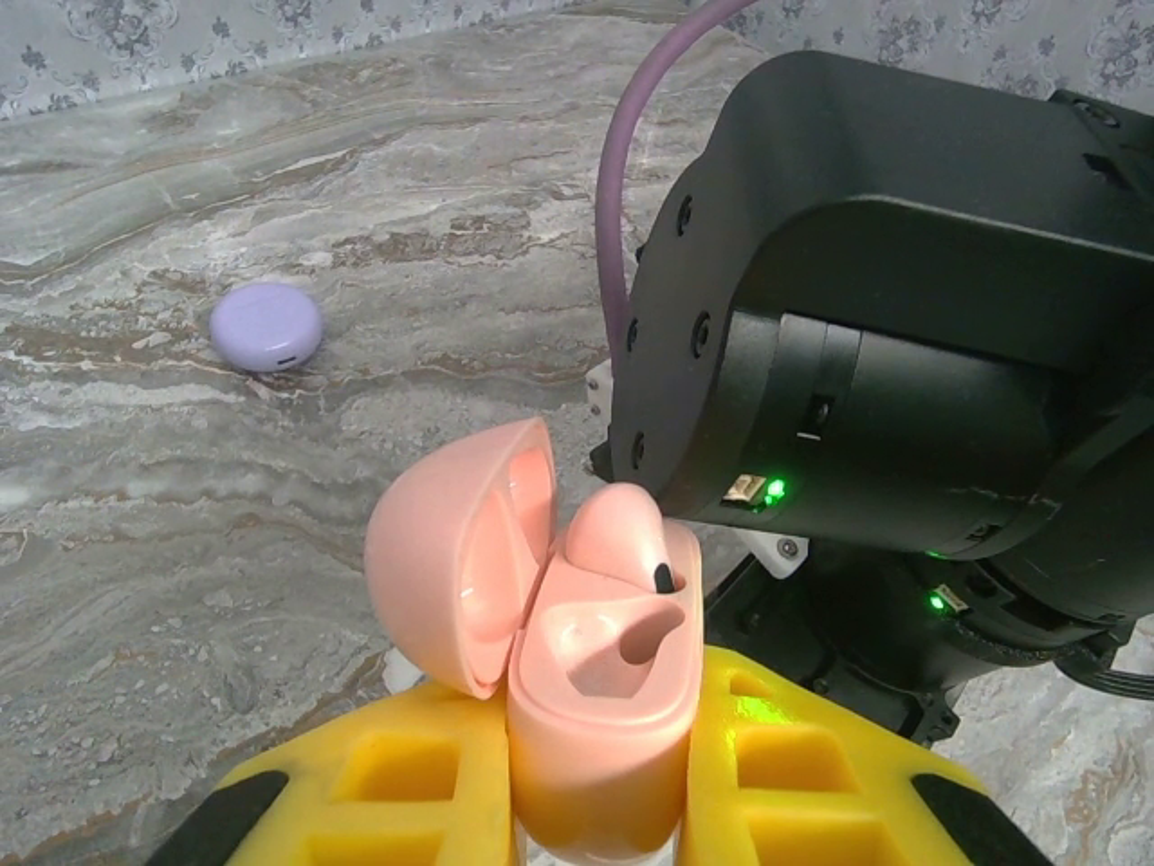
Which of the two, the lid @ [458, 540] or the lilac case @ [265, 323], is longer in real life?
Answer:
lilac case
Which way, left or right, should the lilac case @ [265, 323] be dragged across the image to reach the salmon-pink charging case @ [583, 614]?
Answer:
right
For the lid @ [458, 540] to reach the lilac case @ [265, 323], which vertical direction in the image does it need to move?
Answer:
up
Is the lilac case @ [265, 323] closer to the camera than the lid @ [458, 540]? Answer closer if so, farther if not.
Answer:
farther
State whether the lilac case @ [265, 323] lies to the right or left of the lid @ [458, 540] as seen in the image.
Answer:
left
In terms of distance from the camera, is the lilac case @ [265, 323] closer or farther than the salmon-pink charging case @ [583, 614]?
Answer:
farther
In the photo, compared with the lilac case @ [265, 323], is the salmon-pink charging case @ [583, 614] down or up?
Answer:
down
